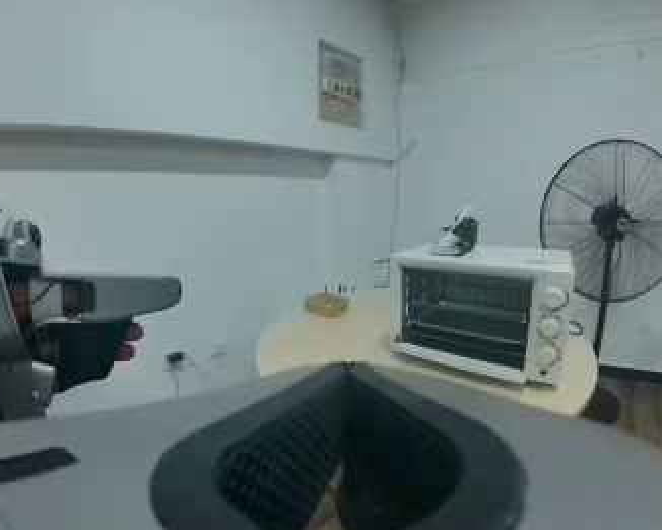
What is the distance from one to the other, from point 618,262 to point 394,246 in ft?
5.339

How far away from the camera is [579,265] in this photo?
4.139 feet

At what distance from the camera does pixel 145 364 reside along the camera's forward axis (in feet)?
4.606

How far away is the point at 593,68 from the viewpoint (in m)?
1.259

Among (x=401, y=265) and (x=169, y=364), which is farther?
(x=169, y=364)

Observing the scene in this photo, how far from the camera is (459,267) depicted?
25.74 inches

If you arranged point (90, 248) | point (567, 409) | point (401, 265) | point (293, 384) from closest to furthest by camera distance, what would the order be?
point (293, 384), point (567, 409), point (401, 265), point (90, 248)

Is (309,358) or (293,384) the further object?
(309,358)

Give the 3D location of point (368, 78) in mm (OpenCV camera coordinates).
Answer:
(268, -1378, 1999)

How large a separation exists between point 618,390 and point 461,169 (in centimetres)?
181.9

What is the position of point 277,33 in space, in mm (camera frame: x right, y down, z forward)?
(-328, -1301, 1441)

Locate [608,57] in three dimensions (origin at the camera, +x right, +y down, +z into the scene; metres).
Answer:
(1.684, -1.201, 1.177)

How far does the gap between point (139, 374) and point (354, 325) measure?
1.139m

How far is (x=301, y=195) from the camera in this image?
6.340 feet

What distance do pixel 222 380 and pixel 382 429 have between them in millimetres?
1856

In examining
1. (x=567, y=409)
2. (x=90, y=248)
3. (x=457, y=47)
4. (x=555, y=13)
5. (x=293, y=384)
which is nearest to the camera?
(x=293, y=384)

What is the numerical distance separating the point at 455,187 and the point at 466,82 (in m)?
0.802

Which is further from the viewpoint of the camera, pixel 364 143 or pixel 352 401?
pixel 364 143

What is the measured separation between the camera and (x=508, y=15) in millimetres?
1513

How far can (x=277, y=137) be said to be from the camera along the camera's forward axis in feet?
5.142

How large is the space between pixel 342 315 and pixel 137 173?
1119mm

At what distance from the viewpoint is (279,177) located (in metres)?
1.798

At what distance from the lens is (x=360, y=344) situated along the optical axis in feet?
2.897
